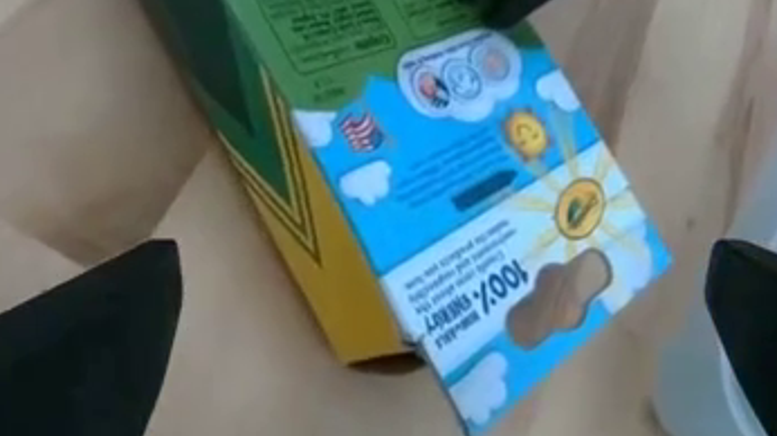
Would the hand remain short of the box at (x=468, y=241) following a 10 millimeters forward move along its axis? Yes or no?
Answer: Yes
